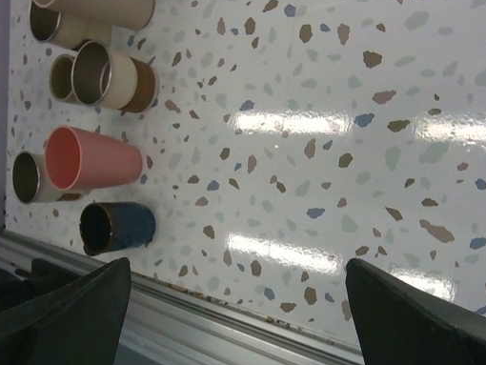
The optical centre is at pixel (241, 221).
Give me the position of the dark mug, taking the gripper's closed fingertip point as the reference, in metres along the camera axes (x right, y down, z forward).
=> (-0.148, -0.012, 0.300)
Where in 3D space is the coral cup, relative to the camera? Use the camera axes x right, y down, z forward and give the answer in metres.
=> (-0.176, -0.074, 0.444)
